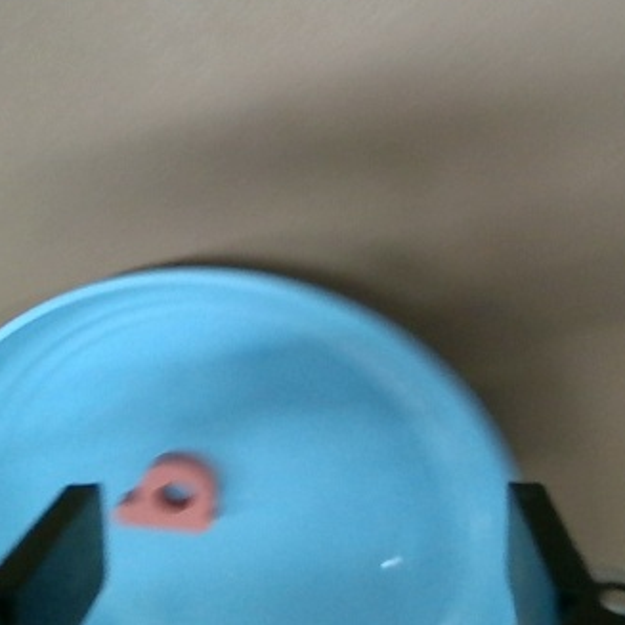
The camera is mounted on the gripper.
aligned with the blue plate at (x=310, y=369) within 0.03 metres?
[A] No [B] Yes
[B]
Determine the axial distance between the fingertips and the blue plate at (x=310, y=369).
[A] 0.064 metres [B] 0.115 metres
[A]
